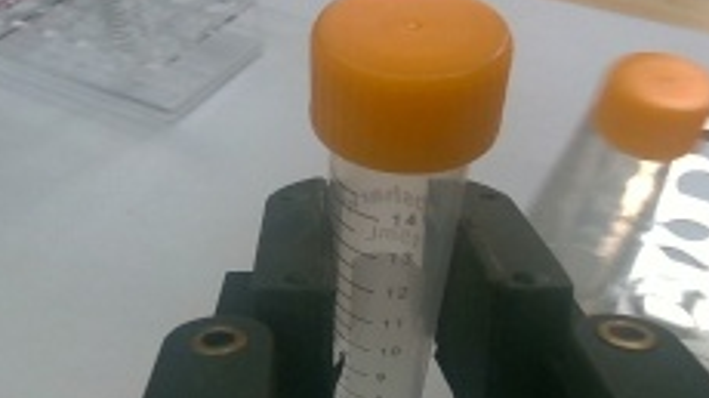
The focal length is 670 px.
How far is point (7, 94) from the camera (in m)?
0.360
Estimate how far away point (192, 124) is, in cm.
33.8
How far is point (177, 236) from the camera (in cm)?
28.0
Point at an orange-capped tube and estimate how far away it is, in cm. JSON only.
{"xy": [411, 38], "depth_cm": 5.9}
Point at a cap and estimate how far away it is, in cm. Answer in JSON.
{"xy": [661, 94], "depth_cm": 11.9}
